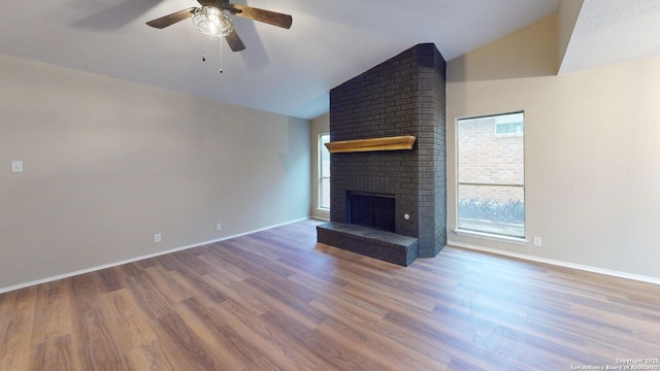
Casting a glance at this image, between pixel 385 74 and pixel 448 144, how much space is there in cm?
146

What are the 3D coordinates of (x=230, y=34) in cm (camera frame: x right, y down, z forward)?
(-87, -132, 222)

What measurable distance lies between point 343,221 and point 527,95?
3184 mm

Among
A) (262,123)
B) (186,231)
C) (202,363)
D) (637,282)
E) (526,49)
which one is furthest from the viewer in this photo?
(262,123)

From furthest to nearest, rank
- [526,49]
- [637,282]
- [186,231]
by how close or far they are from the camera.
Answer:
[186,231], [526,49], [637,282]

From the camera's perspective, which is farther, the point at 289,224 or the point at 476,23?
the point at 289,224

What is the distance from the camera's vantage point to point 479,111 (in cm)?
372

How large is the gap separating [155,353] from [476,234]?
157 inches

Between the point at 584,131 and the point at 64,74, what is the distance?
242 inches

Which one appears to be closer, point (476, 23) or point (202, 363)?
point (202, 363)

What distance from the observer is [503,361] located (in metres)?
1.69

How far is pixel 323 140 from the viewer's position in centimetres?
610

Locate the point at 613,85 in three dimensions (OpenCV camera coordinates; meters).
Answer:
(3.18, -1.13, 2.87)

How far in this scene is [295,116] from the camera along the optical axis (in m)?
5.75

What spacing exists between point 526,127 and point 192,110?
4.85 meters

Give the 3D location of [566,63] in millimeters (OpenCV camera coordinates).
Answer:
(2671, -1379, 2877)

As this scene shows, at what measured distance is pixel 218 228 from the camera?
4.46m

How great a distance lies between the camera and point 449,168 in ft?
13.2

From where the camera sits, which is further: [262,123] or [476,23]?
[262,123]

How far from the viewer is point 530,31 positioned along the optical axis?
129 inches

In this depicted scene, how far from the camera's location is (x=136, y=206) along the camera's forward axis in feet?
11.7

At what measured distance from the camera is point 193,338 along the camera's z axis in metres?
1.94

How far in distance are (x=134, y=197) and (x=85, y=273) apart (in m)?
1.05
